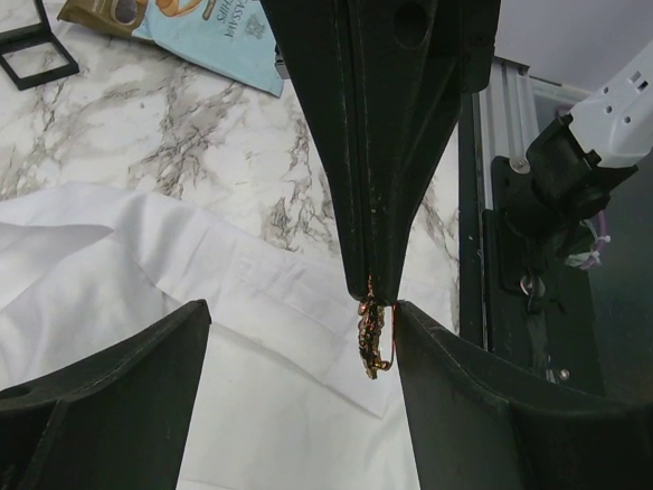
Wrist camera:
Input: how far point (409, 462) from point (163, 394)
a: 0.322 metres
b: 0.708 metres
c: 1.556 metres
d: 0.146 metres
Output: a
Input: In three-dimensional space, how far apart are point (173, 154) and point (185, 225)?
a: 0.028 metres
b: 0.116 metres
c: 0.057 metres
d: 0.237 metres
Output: b
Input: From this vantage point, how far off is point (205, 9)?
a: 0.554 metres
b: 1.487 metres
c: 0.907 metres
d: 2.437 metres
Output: a
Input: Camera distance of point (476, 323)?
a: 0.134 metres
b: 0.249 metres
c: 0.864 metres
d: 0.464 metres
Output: d
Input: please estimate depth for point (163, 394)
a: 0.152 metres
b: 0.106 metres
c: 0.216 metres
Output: b
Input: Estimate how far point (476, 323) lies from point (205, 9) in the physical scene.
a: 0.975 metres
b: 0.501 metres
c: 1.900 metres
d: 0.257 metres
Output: b
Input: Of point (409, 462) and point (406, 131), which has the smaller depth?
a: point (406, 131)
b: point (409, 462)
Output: a
